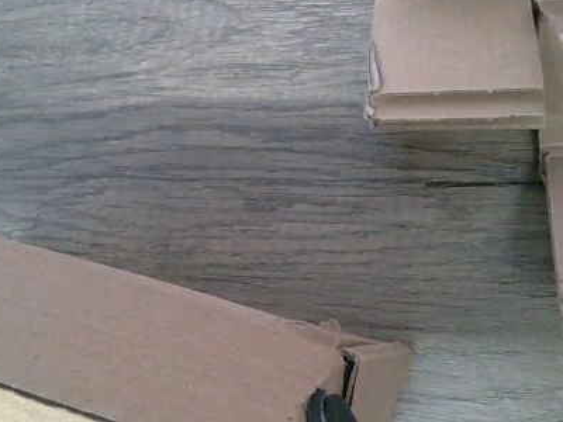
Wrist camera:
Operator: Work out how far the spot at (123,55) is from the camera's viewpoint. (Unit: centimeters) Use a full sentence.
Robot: The photo places the spot at (123,55) at a depth of 26.1 cm.
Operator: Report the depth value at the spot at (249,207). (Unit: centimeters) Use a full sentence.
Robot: From the lens, the spot at (249,207) is about 22.4 cm away.
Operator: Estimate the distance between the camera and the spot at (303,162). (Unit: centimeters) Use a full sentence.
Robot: The distance between the lens and the spot at (303,162) is 22.1 cm.
